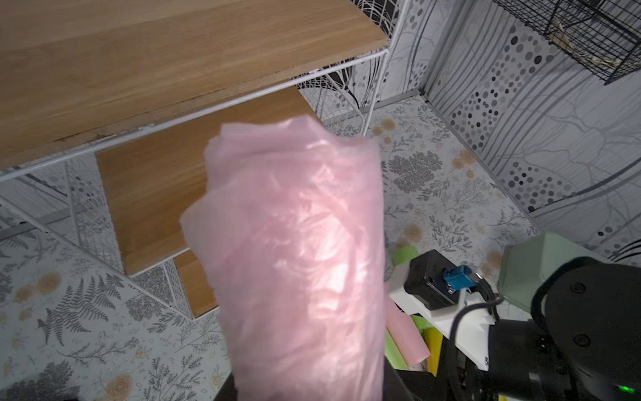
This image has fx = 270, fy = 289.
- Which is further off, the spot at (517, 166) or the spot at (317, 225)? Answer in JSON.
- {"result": "spot at (517, 166)"}
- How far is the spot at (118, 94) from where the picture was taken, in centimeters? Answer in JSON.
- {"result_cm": 17.8}
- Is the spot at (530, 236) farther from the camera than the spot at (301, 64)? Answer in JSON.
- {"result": true}
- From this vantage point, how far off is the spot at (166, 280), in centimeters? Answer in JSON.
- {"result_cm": 51.4}
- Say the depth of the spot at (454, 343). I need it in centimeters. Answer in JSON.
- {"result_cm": 21.5}
